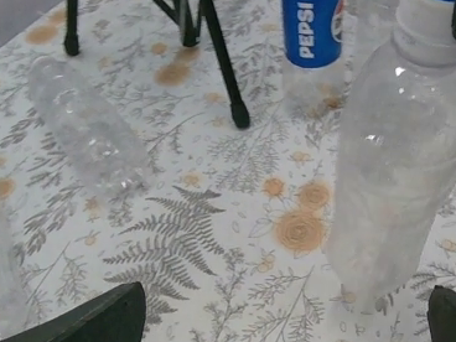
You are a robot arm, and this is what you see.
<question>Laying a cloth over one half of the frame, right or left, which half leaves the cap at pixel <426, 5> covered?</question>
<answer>Right.</answer>
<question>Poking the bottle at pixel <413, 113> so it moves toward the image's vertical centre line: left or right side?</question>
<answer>Right.</answer>
